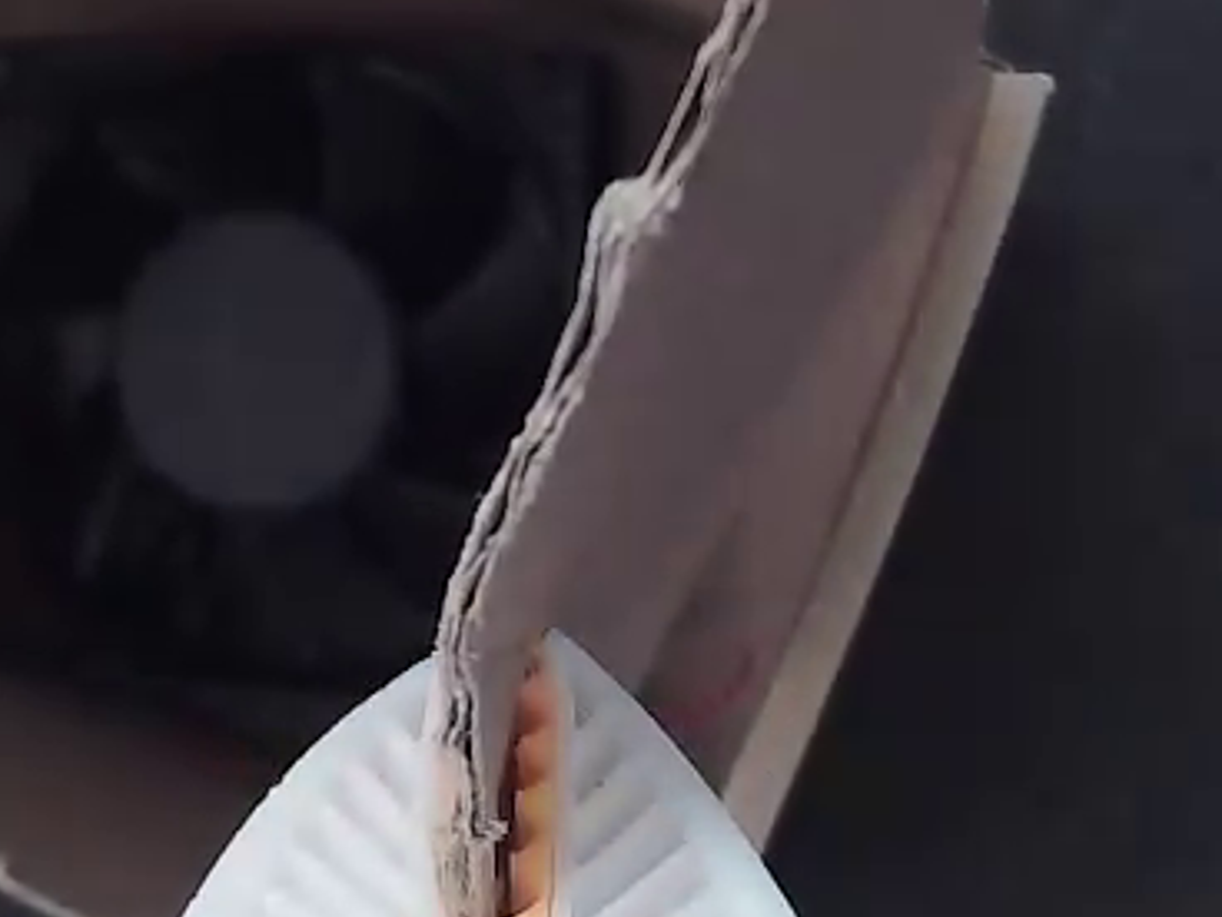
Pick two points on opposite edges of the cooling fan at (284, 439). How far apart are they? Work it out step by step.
Physical span ≈ 9.0 cm
Edges: (282, 689), (288, 44)
Span in pixels = sqrt((288 - 282)^2 + (689 - 44)^2) = 645 px
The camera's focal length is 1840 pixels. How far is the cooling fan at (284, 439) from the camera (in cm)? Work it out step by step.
Distance = focal length * physical span / span in pixels = 1840 * 9.0 / 645 = 25.7 cm
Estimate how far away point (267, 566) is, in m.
0.25
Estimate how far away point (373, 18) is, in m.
0.28
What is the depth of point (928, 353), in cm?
17.8
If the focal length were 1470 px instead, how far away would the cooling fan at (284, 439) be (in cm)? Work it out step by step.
Distance = focal length * physical span / span in pixels = 1470 * 9.0 / 645 = 20.5 cm
